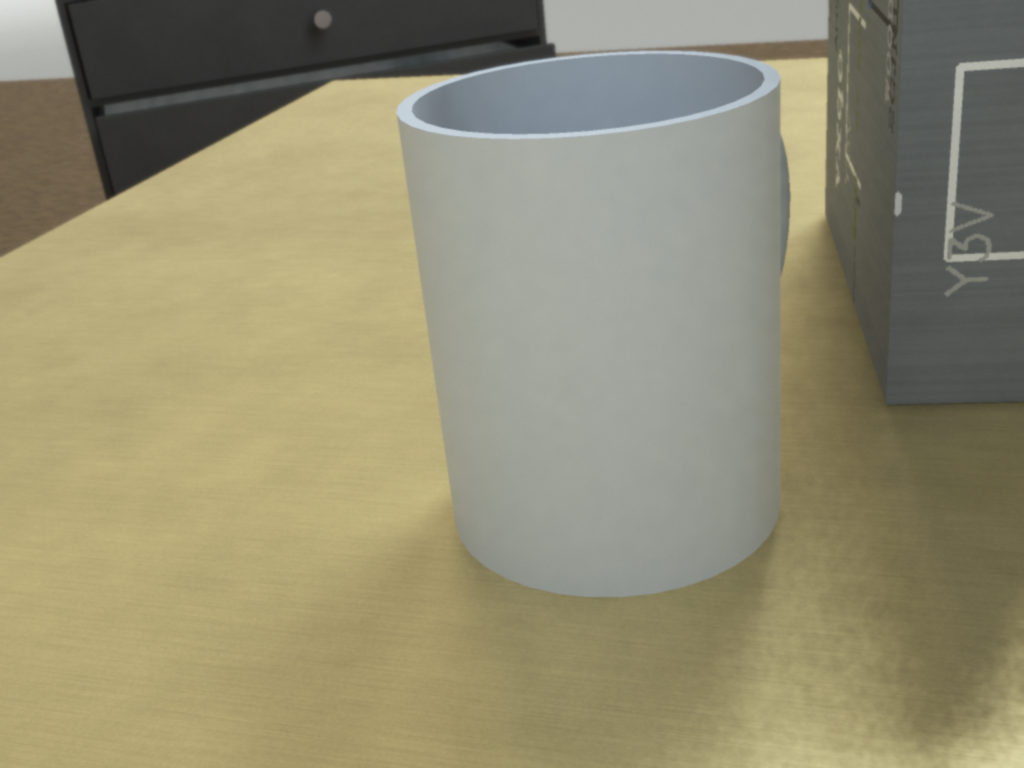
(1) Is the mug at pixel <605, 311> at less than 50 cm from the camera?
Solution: Yes
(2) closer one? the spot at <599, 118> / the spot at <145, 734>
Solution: The spot at <145, 734>
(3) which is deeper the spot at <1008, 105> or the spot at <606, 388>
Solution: The spot at <1008, 105>
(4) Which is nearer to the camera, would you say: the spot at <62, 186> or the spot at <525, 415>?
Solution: The spot at <525, 415>
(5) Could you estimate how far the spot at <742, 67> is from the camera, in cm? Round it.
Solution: Roughly 24 cm
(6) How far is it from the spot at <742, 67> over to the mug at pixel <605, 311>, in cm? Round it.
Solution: Roughly 7 cm
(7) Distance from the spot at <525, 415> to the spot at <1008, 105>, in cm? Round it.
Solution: Roughly 14 cm
